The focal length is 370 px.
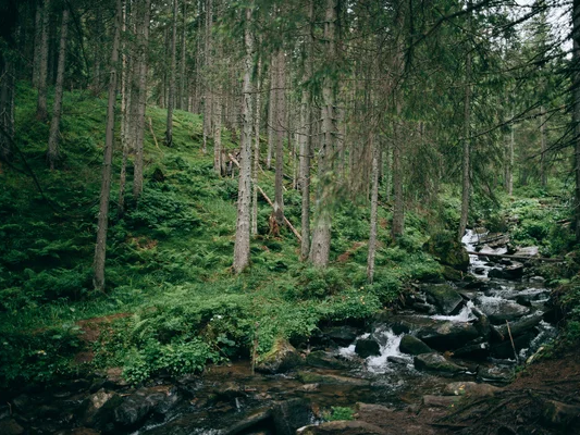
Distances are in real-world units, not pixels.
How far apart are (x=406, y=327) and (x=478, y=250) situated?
12036 mm

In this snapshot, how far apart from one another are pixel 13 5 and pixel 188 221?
14366 mm

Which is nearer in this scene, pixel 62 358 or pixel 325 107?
pixel 62 358

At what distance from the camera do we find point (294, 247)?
58.3 ft

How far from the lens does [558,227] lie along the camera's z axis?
16.2 metres

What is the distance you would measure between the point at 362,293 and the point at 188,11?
31.9 m

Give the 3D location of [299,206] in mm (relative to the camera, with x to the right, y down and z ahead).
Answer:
(603, -693, 22133)

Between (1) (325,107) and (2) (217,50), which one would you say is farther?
(2) (217,50)

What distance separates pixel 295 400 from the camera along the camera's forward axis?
6.60 meters

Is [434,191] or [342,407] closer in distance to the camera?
[342,407]

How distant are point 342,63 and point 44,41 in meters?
19.7

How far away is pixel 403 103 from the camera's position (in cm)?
701

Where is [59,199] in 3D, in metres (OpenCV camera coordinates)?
(-9.98, -0.78, 16.18)

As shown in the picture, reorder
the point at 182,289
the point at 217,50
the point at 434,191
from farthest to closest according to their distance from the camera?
the point at 217,50 → the point at 434,191 → the point at 182,289

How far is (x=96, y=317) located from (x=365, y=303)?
789 centimetres

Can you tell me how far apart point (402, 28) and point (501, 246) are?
1870cm

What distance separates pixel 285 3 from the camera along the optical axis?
36.4ft

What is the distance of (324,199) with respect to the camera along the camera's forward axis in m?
5.57

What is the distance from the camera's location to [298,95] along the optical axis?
9.90 metres

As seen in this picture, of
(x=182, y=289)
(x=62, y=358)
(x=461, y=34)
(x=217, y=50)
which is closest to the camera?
(x=461, y=34)

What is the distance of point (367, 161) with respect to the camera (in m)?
6.08

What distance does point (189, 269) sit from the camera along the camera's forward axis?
14.2m

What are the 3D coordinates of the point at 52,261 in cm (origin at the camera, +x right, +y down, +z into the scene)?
(-841, 156, 1326)
